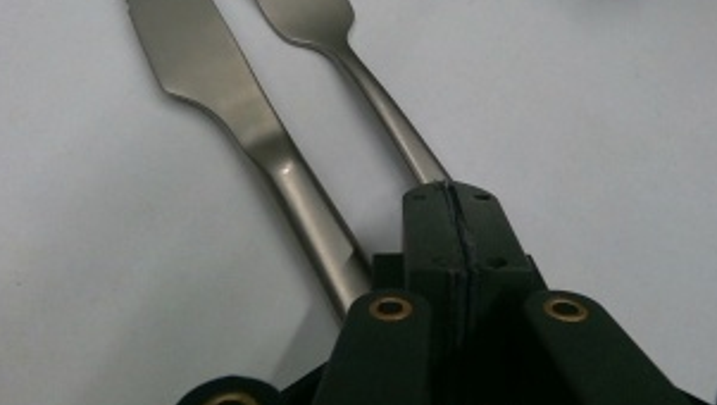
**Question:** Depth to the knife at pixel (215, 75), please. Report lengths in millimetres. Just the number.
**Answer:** 125

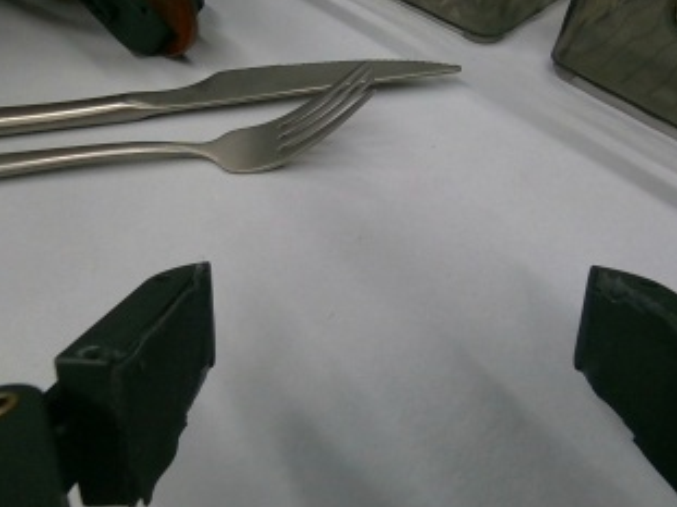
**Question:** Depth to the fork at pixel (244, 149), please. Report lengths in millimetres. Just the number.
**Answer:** 167

